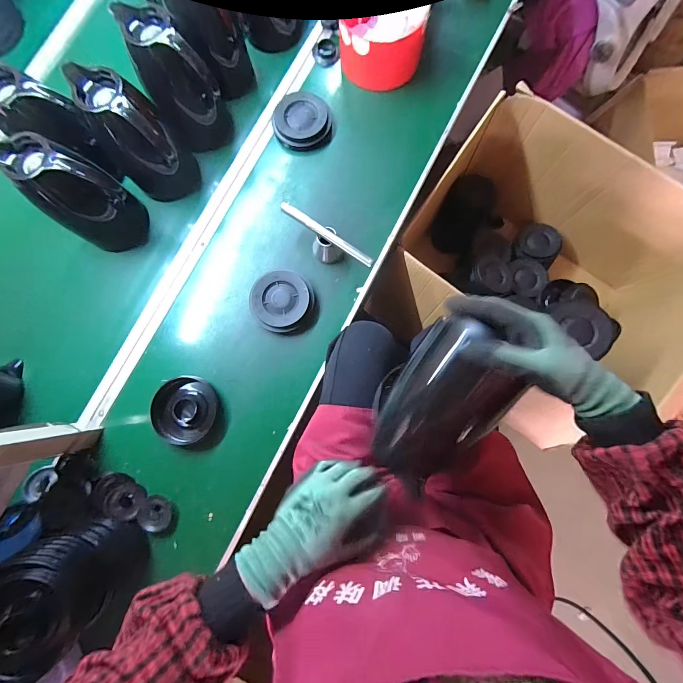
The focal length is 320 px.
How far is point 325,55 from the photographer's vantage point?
2.313ft

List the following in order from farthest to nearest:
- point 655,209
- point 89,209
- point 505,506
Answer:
point 655,209, point 89,209, point 505,506

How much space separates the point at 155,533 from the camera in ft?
1.843

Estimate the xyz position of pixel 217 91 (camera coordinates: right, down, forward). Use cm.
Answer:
(-21.7, -43.5, 55.8)

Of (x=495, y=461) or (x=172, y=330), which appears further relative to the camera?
(x=172, y=330)

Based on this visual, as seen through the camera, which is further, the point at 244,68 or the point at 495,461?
the point at 244,68

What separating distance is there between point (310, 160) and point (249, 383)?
478 millimetres

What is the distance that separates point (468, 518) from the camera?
44.4 cm

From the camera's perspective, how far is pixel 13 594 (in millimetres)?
403

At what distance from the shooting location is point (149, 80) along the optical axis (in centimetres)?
55.8

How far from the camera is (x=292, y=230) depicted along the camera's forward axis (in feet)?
2.117

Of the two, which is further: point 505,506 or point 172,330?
point 172,330

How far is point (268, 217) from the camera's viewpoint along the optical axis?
647 millimetres

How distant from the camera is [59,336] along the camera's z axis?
684 mm

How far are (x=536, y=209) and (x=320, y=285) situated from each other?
75.5cm

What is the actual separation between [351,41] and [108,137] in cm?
48.0

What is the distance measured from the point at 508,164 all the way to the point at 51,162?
999 millimetres

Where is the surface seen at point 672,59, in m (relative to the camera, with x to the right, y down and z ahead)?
(1.363, -1.163, 1.333)

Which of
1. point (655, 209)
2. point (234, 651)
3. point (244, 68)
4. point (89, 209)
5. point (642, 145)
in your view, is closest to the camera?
point (234, 651)

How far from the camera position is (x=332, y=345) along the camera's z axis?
0.576 metres

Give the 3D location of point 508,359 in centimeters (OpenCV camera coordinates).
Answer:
(15.2, 1.6, 29.4)

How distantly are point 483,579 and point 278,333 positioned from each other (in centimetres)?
46.6

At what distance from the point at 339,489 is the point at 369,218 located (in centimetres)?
51.2
